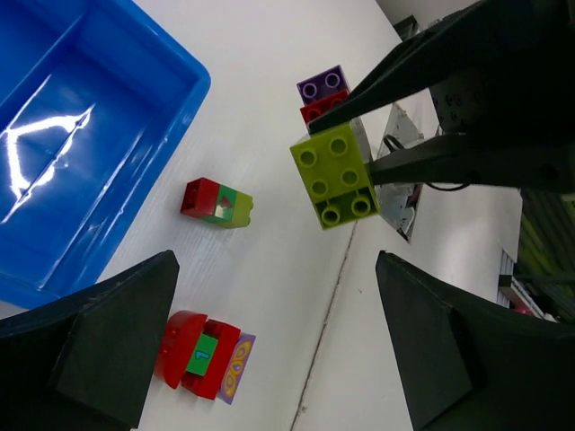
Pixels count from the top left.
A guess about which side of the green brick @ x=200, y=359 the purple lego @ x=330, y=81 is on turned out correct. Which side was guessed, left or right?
Right
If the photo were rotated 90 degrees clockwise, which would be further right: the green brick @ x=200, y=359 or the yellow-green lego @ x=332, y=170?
The yellow-green lego
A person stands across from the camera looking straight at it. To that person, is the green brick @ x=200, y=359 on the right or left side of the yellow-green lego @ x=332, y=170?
Right
